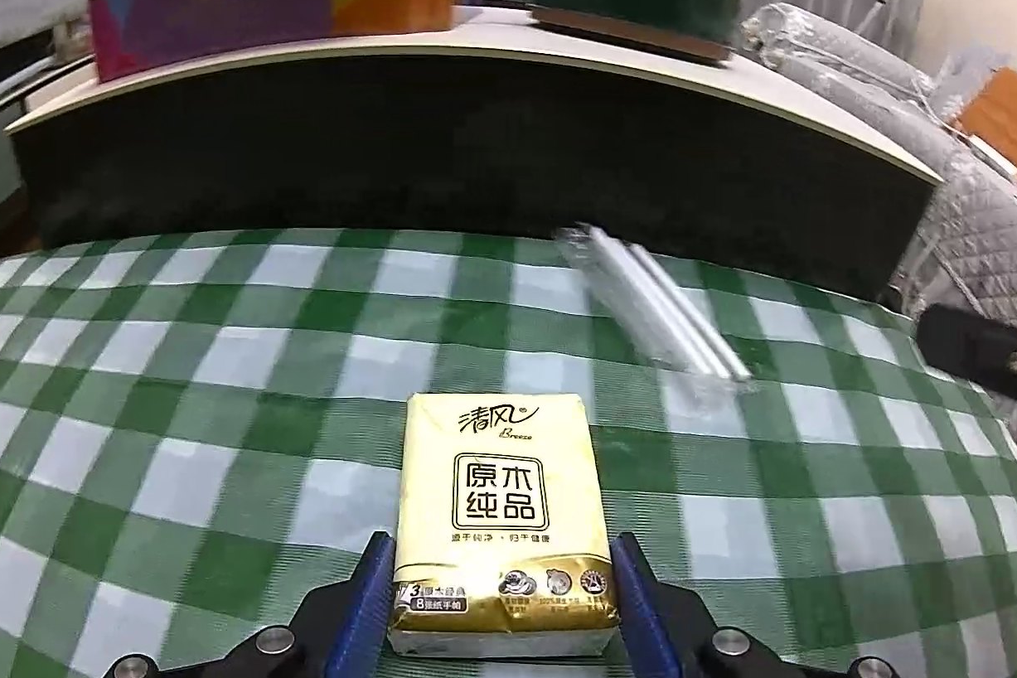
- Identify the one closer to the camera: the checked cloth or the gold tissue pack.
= gold tissue pack
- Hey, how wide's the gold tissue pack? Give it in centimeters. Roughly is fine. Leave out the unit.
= 5
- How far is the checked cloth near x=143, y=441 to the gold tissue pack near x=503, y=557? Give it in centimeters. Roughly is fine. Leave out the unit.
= 14
